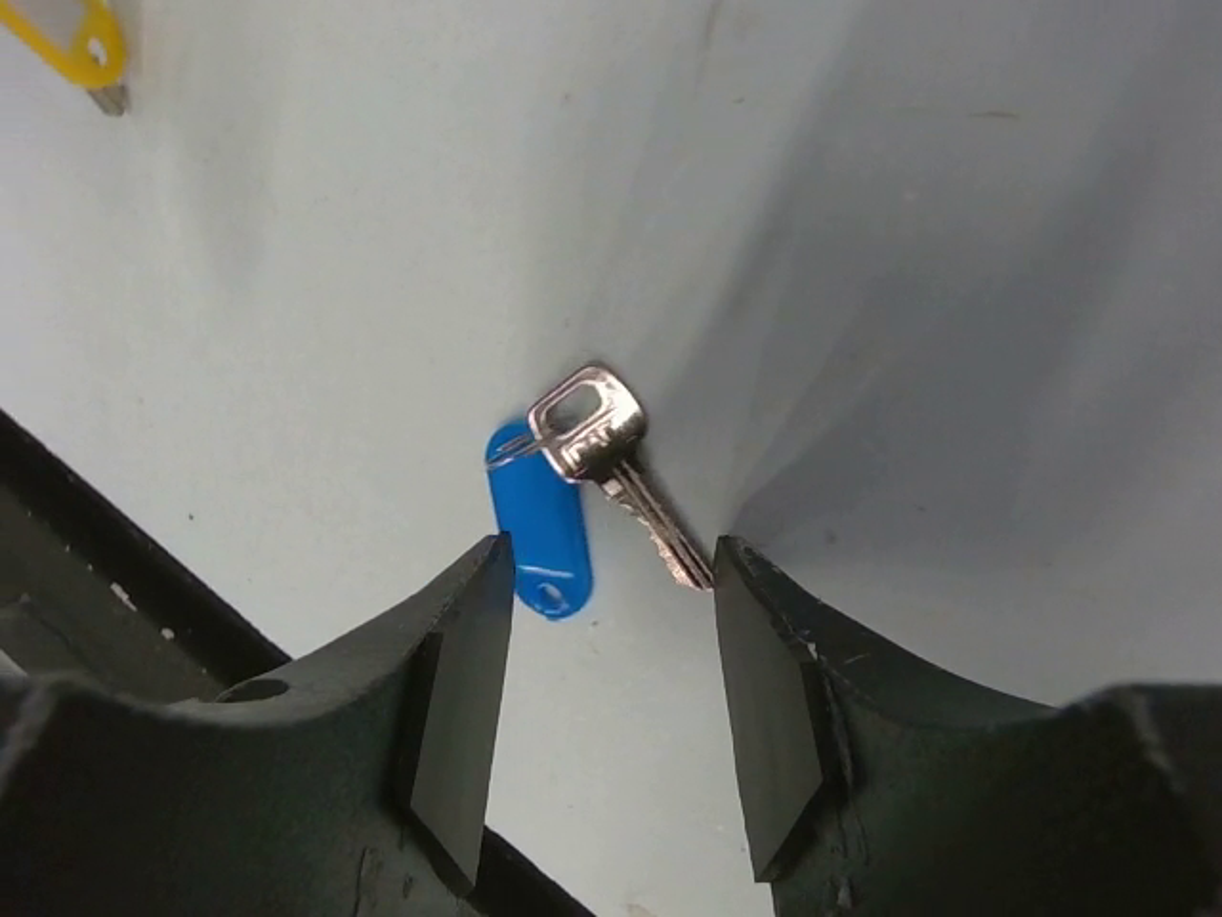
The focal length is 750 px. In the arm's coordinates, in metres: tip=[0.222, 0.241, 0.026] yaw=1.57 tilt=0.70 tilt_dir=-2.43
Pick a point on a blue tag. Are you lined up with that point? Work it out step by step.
Blue tag: pixel (537, 505)
Where the gripper would land if lowered straight down: (642, 523)
Gap right in the picture ≈ -0.024 m
Gap up in the picture ≈ 0.001 m
Picture right, in the arm's axes = (cos(yaw), sin(yaw)) = (cos(1.57), sin(1.57)) = (0.001, 1.000)
Picture up, in the arm's axes = (-sin(yaw), cos(yaw)) = (-1.000, 0.001)
Move = gap right × picture right + gap up × picture up = -0.024 × (0.001, 1.000) + 0.001 × (-1.000, 0.001) = (-0.001, -0.024) m
Goal = tip + move = (0.222, 0.241) + (-0.001, -0.024) = (0.221, 0.217) m
Length of the move = √((-0.001)² + (-0.024)²) = 0.024 m
Lined up (within 0.02 m)? 0.024 ≥ 0.02, so no
